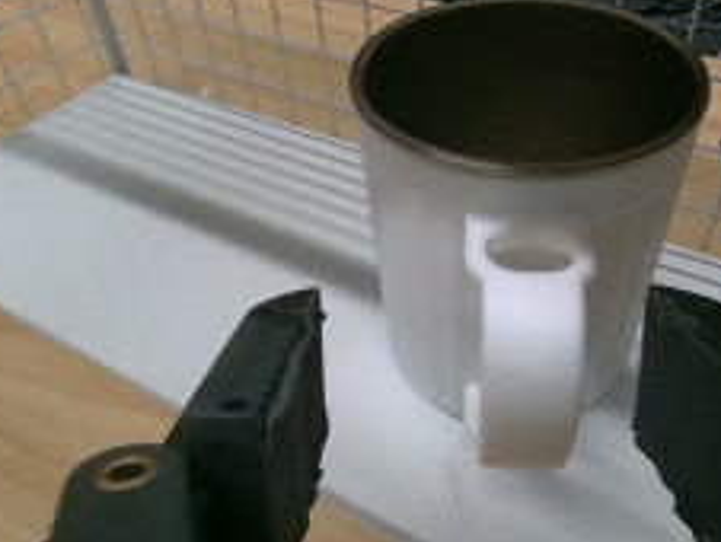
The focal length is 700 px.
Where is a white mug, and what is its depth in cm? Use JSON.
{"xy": [531, 94], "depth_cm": 21.4}
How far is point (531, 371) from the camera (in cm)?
13.1
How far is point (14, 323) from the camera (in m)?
0.277
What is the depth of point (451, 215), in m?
0.156
